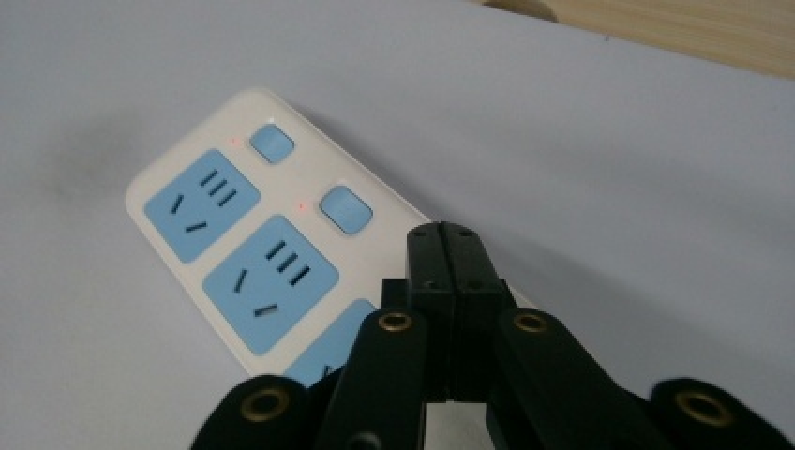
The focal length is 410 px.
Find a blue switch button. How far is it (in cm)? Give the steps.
Position in the image: (344, 207)
Opposite edges: (334, 221), (358, 197)
Size in the image = √((358 - 334)² + (221 - 197)²) = 34 px
True size ≈ 1.1 cm
Depth = focal length × true size / size in the image = 410 × 1.1 / 34 = 13.3 cm
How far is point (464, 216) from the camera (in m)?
0.16
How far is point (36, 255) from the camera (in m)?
0.18
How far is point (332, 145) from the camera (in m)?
0.14
